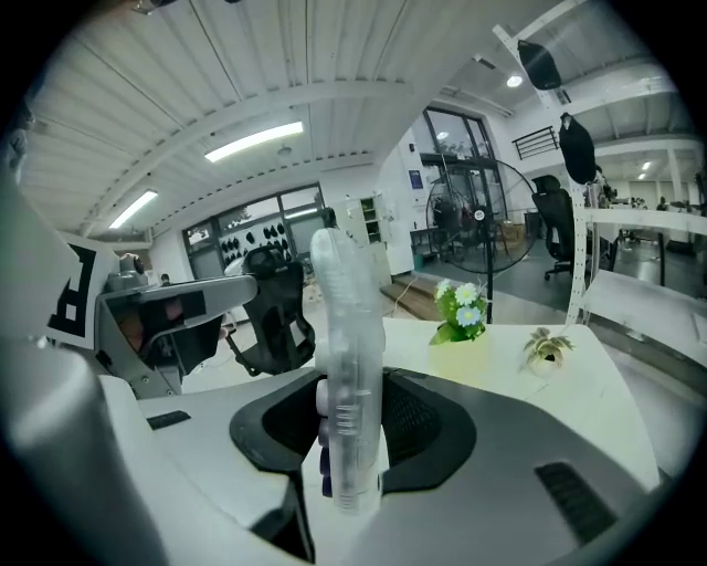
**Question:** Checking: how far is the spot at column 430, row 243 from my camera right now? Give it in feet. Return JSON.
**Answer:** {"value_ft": 11.5}

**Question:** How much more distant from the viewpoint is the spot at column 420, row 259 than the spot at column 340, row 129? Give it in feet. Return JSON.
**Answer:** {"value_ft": 3.7}

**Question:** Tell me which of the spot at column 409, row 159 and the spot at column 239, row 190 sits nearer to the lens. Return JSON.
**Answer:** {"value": "spot at column 239, row 190"}

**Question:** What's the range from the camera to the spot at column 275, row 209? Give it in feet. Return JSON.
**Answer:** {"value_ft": 10.4}

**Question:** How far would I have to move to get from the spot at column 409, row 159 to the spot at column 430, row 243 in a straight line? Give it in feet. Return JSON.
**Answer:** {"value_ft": 6.6}

